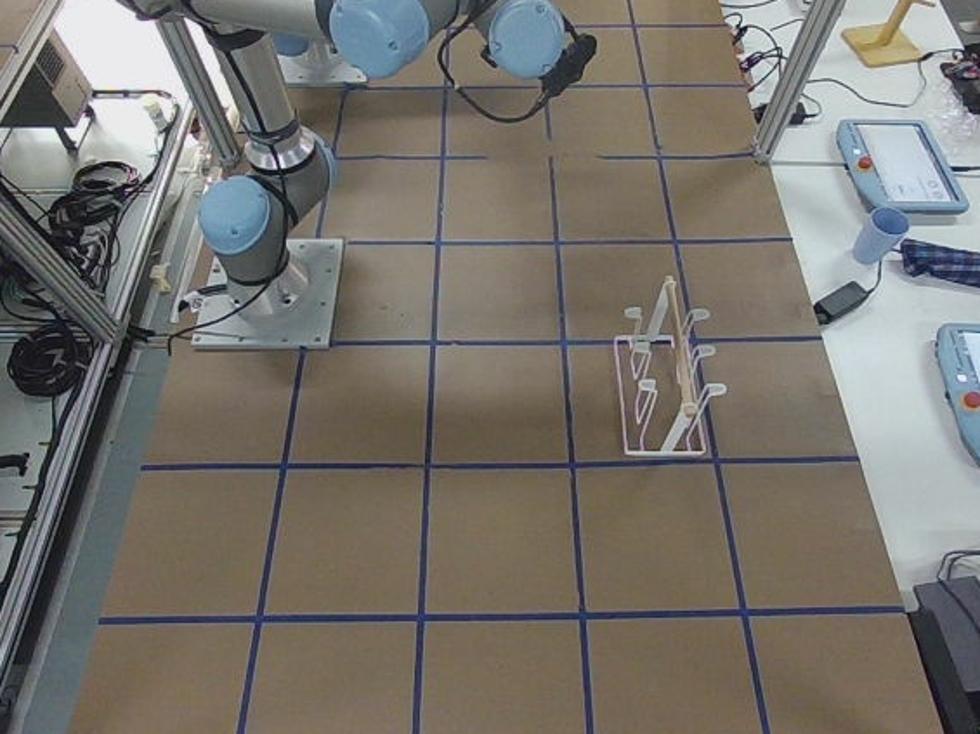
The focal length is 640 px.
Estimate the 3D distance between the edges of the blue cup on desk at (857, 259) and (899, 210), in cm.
12.4
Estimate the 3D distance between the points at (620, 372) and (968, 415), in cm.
62.9
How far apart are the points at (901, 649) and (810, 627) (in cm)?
12.4
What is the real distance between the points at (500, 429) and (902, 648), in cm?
67.1
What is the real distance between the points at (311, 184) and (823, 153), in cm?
119.5
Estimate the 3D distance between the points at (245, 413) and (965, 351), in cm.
133.4
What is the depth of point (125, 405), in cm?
203.2
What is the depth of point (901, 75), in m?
1.675
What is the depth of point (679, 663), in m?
0.912
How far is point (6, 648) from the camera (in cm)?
154.8
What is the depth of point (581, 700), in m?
0.890
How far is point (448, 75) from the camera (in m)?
1.562
